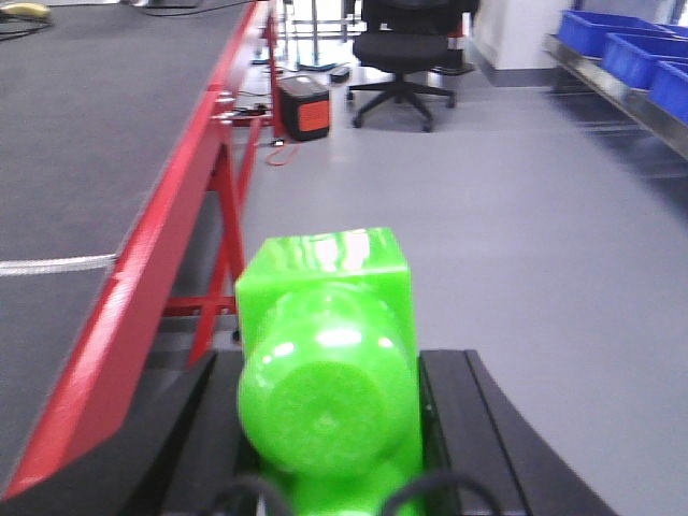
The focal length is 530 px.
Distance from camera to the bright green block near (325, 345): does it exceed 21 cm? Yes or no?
no
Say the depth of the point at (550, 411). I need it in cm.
140.0
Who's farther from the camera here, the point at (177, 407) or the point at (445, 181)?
point at (445, 181)
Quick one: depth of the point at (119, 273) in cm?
66.0
